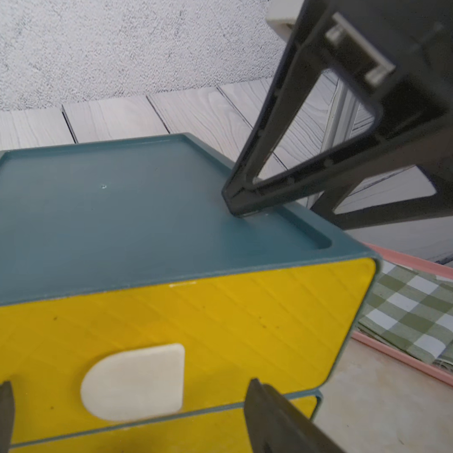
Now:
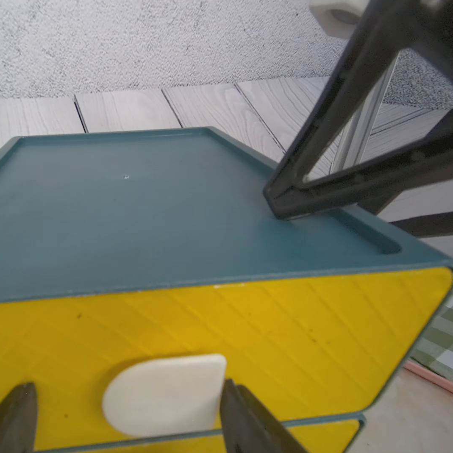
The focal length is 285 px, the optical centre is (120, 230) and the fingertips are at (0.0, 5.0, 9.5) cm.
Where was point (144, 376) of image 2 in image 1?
[114, 367]
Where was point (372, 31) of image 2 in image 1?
[294, 57]
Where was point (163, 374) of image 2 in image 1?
[131, 364]
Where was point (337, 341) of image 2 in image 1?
[284, 326]
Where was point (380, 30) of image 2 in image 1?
[299, 57]
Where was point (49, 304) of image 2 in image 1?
[29, 303]
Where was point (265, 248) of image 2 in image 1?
[220, 245]
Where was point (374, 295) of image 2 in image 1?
[310, 284]
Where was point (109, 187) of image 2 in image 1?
[89, 197]
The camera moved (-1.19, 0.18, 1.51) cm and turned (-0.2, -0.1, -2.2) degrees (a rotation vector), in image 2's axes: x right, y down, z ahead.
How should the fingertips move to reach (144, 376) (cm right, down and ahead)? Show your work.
Same point in image 1: (114, 367)
Lens distortion: small
Corrected for the turn = (114, 367) rotated by (0.2, 0.1, 2.2) degrees = (109, 365)
Disparity in x = 109 - 144 = -35 px
Pixels from centre = 109 - 120 = -11 px
Depth = (focal length · move right - pixels from centre · move ahead) / disparity = (285 · (-1.19) - (-11) · 1.51) / (-35) = (-339.15 - (-16.61)) / (-35) = -322.54 / (-35) = 9.2 cm
Right of the camera ≈ 0.8 cm
Down from the camera ≈ 4.4 cm
Offset = (right, down, depth) - fingertips = (0.8, 4.4, 9.2) - (0.0, 5.0, 9.5) = (0.8, -0.6, -0.3) cm
Would the fingertips close on that exact spot? yes
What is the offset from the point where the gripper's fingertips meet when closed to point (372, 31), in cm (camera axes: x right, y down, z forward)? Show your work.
Same point in image 1: (294, 57)
Lens distortion: small
Corrected for the turn = (294, 57) rotated by (0.2, 0.1, 2.2) degrees = (302, 62)
Disparity in x = 302 - 372 = -70 px
Pixels from centre = 302 - 120 = 182 px
Depth = (focal length · move right - pixels from centre · move ahead) / disparity = (285 · (-1.19) - 182 · 1.51) / (-70) = (-339.15 - 274.82) / (-70) = -613.97 / (-70) = 8.8 cm
Right of the camera ≈ 7.8 cm
Down from the camera ≈ -5.8 cm
Offset = (right, down, depth) - fingertips = (7.8, -5.8, 8.8) - (0.0, 5.0, 9.5) = (7.8, -10.8, -0.7) cm
Would the fingertips close on that exact spot? no
